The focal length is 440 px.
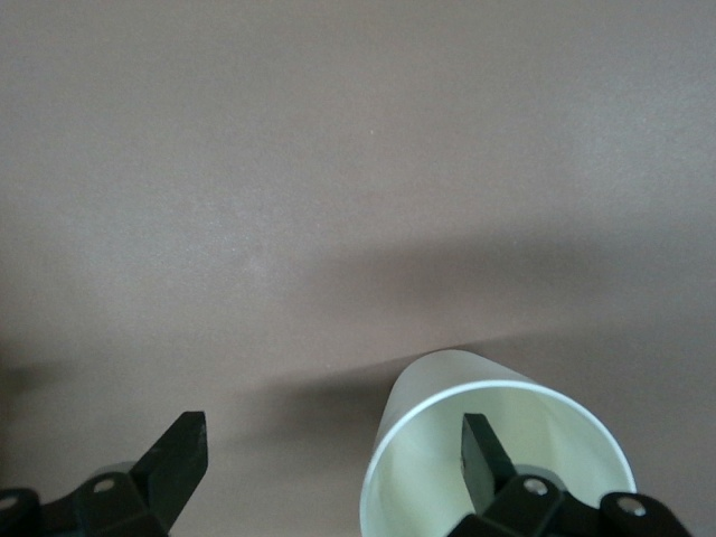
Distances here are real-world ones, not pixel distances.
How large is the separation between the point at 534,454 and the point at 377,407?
0.070m

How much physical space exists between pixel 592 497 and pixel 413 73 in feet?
0.597

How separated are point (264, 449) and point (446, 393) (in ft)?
0.390

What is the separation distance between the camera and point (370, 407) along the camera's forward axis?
204 mm

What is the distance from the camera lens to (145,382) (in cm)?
20.7

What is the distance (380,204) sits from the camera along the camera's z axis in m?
0.200

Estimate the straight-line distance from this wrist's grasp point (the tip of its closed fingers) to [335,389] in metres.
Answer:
0.041

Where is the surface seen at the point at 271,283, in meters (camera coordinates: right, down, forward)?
(-0.042, 0.005, 0.203)

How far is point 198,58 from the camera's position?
0.654ft

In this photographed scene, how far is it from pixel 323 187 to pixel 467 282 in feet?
0.260

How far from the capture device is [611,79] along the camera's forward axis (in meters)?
0.194

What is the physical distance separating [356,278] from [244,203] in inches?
2.47

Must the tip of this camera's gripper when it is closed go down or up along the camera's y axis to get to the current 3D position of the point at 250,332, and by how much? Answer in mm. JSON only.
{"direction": "up", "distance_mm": 34}

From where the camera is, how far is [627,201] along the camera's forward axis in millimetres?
196

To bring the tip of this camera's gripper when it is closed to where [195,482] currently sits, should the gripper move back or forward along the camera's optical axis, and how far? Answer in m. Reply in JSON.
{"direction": "back", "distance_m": 0.023}

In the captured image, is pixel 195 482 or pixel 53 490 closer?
pixel 195 482

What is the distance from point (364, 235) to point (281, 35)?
0.099 meters

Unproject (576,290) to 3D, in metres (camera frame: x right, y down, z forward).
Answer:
(0.099, 0.008, 0.199)

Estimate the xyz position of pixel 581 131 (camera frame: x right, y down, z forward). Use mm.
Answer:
(100, -64, 195)

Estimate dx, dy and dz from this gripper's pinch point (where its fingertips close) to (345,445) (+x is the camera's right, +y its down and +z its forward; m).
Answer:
(0.003, 0.020, 0.041)

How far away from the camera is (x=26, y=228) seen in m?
0.206

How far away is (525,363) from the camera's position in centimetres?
20.1

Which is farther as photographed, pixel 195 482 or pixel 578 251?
pixel 578 251

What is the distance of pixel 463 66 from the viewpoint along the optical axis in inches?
7.71

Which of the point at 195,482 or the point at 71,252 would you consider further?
the point at 71,252
